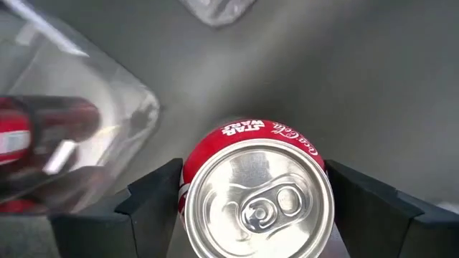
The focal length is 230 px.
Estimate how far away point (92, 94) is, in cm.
22.7
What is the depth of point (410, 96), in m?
0.23
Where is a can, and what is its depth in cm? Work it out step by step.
Pixel: (257, 204)
Opposite edges: (180, 188), (330, 187)
Apparent span = √((330 - 180)² + (188 - 187)²) = 150 px
Physical span ≈ 5.7 cm
Depth = focal length × physical span / apparent span = 230 × 5.7 / 150 = 8.7 cm
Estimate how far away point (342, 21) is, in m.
0.22
